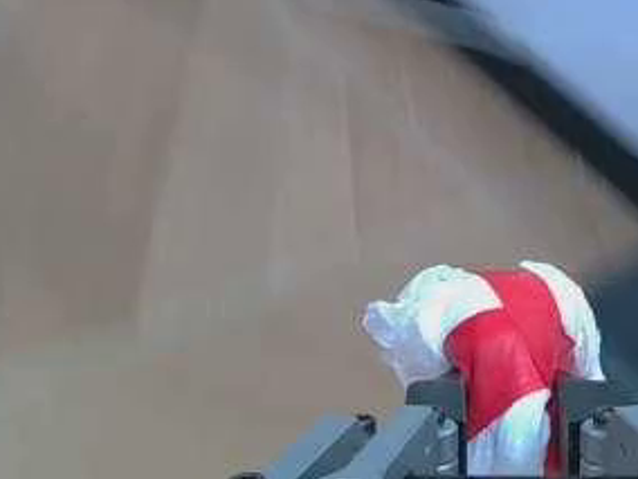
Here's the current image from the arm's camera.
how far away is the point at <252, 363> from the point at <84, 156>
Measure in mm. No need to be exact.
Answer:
178 mm
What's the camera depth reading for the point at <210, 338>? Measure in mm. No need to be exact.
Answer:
512 mm
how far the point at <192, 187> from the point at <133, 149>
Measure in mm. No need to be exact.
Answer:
46 mm
